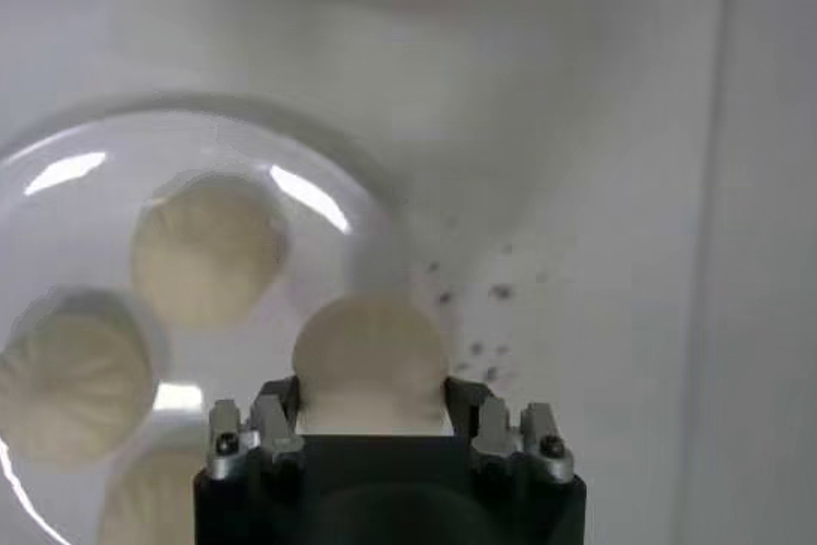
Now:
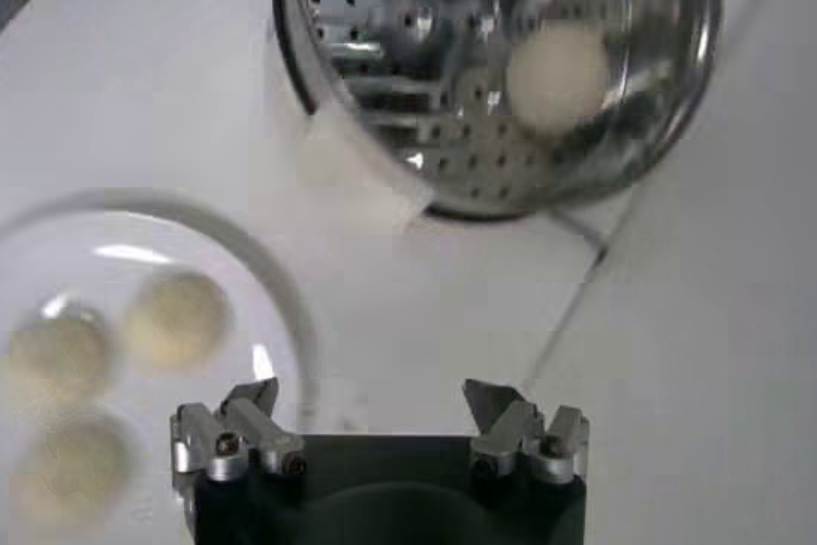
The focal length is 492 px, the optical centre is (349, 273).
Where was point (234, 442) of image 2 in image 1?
on the gripper
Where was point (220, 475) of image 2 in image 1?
on the gripper
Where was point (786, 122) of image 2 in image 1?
out of view
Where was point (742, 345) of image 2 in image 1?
out of view
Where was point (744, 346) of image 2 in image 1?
out of view
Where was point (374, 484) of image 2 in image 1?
on the gripper
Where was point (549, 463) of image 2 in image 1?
on the gripper
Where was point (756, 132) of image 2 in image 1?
out of view
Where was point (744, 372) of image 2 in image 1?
out of view
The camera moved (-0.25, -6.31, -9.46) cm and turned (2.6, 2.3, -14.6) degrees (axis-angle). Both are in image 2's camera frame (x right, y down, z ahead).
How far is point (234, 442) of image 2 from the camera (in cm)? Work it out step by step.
In image 1: it moves with the camera, so can't triangulate
Depth ~ 14.8 cm
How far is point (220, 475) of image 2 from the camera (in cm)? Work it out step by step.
In image 1: it moves with the camera, so can't triangulate
Depth ~ 13.8 cm
